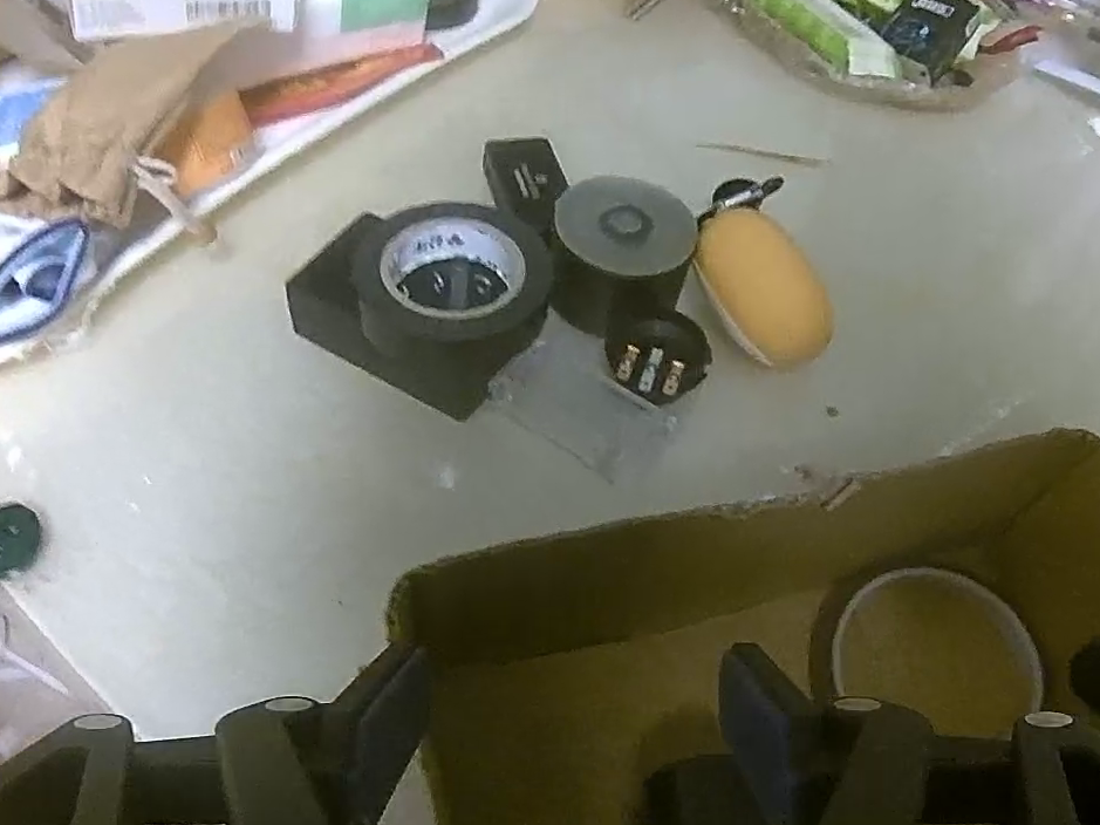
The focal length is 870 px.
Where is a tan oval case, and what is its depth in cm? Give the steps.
Location: (763, 293)
Endpoints: (720, 214), (807, 363)
Span in pixels = √((807 - 720)² + (363 - 214)²) = 173 px
Physical span ≈ 6.9 cm
Distance = focal length · physical span / span in pixels = 870 · 6.9 / 173 = 34.7 cm
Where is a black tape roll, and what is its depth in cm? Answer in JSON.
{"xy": [456, 275], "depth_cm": 30.7}
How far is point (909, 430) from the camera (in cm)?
34.8
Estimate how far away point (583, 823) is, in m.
0.238
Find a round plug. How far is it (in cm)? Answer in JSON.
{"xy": [657, 369], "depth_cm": 32.2}
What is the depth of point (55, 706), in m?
0.635
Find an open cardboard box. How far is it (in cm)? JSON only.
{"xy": [995, 492], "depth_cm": 26.9}
